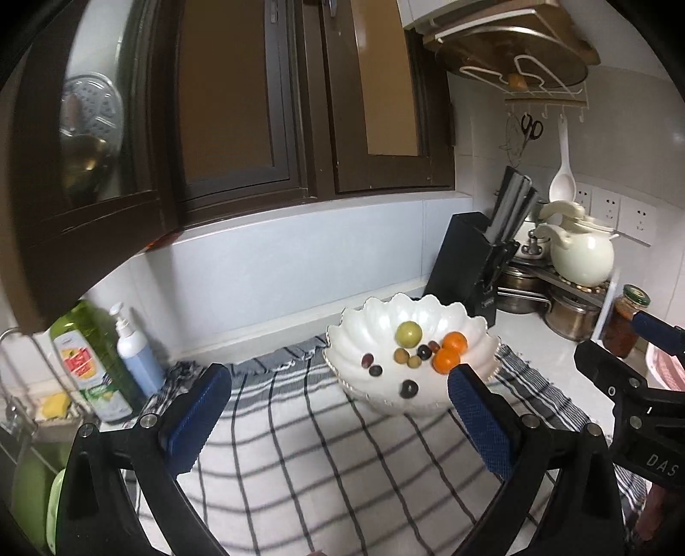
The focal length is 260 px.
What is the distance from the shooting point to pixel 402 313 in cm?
50.9

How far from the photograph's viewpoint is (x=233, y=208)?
0.489 m

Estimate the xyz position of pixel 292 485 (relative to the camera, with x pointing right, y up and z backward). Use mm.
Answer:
(-58, -236, -253)

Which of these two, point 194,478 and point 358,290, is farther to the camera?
point 358,290

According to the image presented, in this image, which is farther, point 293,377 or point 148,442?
point 293,377

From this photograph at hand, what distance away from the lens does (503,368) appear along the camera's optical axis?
1.266 ft

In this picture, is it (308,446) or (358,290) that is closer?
(308,446)

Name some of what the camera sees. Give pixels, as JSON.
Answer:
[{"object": "bottle", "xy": [92, 364]}]

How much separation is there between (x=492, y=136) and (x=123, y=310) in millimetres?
929

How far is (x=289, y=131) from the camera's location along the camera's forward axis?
49.5cm

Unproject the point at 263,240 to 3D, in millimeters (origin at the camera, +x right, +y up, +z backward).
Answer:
(-128, 86, -427)

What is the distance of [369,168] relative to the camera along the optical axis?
52.2 cm

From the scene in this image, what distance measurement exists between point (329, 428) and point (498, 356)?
1.076ft

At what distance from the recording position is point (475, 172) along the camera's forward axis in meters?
0.568

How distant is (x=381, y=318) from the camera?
50.3 cm

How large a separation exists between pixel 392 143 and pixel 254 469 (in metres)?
0.686

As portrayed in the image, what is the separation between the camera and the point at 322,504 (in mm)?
227

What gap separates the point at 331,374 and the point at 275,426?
13.3 centimetres
